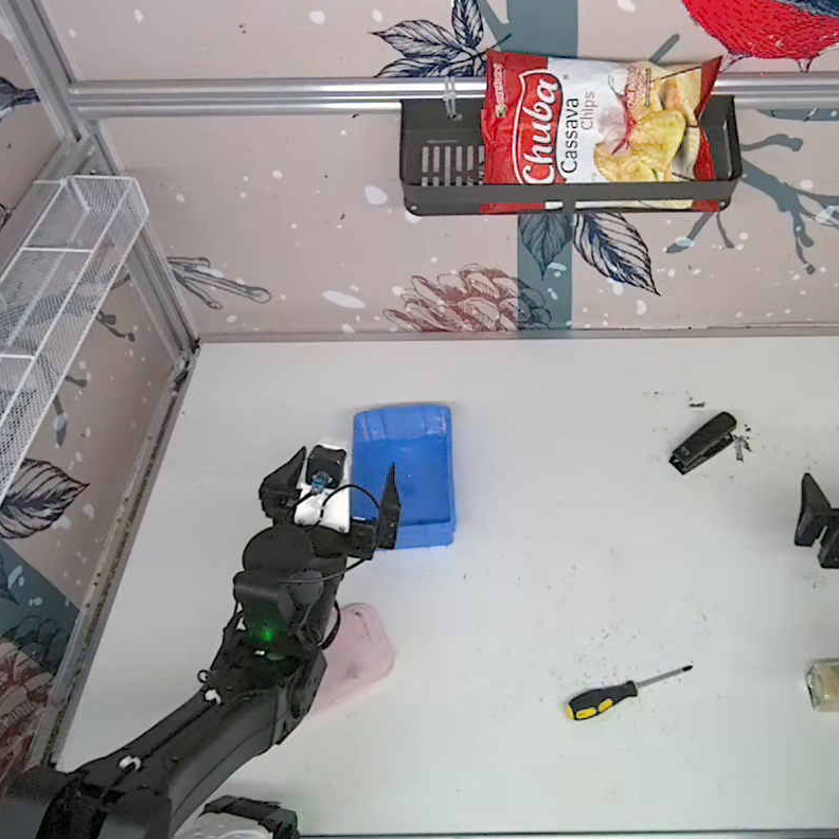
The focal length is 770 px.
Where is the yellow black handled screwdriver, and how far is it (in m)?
(597, 701), 0.845 m
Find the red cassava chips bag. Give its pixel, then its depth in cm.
(564, 132), 89.3 cm
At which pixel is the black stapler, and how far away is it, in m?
(714, 436), 1.060 m
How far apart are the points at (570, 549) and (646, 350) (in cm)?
40.5
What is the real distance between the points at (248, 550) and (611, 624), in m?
0.46
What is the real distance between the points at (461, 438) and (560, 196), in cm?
37.3
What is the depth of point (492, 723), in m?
0.85
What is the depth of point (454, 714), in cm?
85.5
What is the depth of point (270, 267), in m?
1.18
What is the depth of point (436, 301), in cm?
123.3
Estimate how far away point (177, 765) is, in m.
0.49
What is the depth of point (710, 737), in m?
0.85
